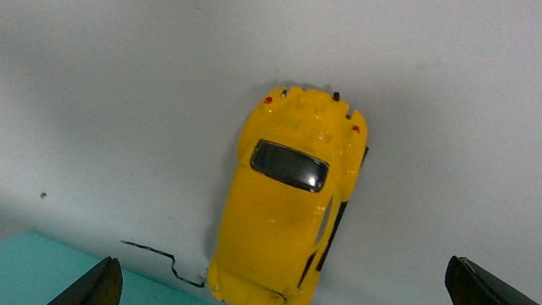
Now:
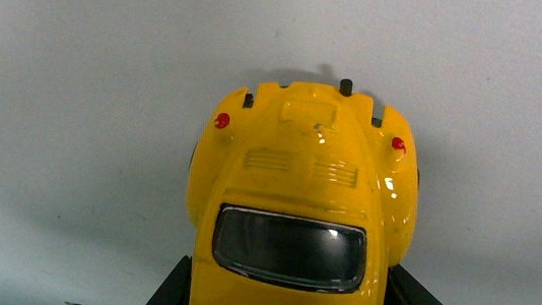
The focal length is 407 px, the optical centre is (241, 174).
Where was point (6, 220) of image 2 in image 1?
[95, 175]
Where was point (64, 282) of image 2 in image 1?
[124, 223]
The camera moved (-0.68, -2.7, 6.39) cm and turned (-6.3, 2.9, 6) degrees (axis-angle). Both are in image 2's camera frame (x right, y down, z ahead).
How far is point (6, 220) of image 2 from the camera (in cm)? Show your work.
In image 1: (95, 175)
Lens distortion: small
Corrected for the turn = (95, 175) rotated by (6.3, -2.9, -6) degrees = (69, 146)
Shift in y = 146 − 220 = -74 px
Pixels from centre = 146 − 174 = -28 px
Depth = (focal length × move down − pixels from centre × move ahead) / shift = (407 × (-2.7) − (-28) × 6.39) / (-74) = (-1098.9 − (-178.92)) / (-74) = -919.98 / (-74) = 12.4 cm
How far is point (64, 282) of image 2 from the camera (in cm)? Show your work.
In image 1: (124, 223)
Lens distortion: small
Corrected for the turn = (124, 223) rotated by (6.3, -2.9, -6) degrees = (106, 192)
Shift in y = 192 − 282 = -90 px
Pixels from centre = 192 − 174 = 18 px
Depth = (focal length × move down − pixels from centre × move ahead) / shift = (407 × (-2.7) − 18 × 6.39) / (-90) = (-1098.9 − 115.02) / (-90) = -1213.92 / (-90) = 13.5 cm
